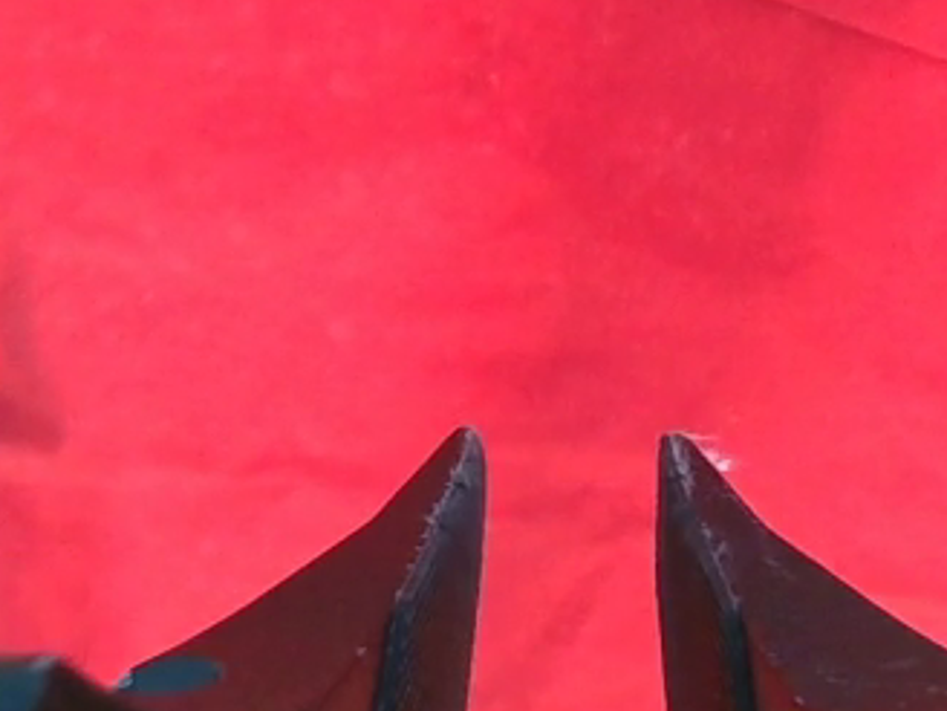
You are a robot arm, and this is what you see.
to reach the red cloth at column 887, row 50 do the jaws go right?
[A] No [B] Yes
[B] Yes
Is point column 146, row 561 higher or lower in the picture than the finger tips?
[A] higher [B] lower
[B] lower
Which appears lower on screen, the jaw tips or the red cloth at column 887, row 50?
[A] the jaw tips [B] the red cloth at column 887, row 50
[A] the jaw tips
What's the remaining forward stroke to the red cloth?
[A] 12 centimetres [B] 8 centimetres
[A] 12 centimetres
